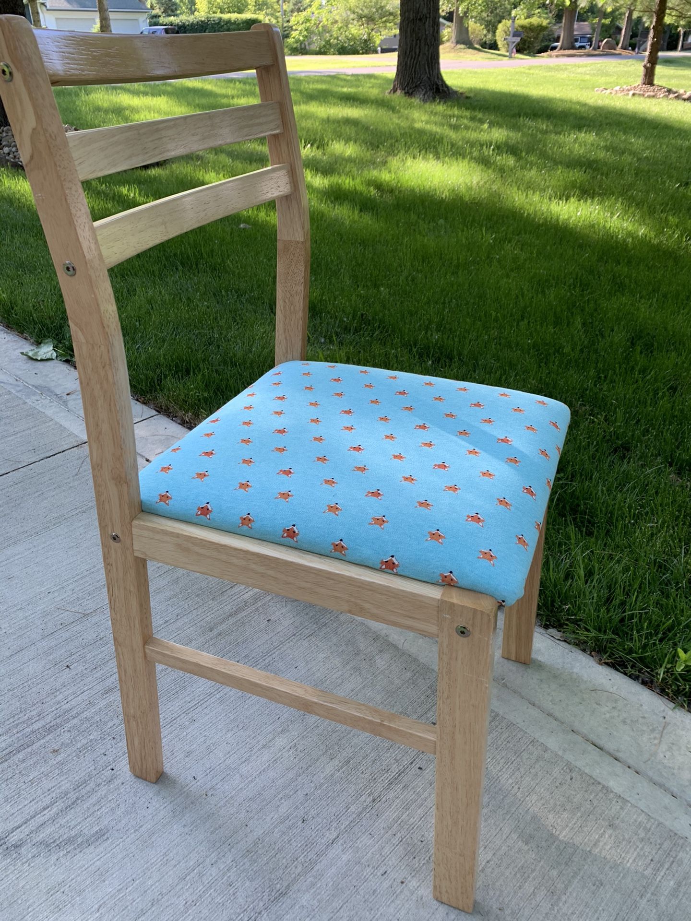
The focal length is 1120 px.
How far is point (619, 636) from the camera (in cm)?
163.3
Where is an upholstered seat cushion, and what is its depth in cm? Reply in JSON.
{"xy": [373, 472], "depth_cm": 123.6}
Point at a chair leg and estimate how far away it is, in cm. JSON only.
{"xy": [460, 739], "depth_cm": 116.9}
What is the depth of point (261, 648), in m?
1.635
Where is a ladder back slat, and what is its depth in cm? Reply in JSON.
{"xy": [148, 56], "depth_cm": 116.4}
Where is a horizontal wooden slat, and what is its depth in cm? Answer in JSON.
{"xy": [290, 573], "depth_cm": 116.8}
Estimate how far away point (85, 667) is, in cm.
158.7
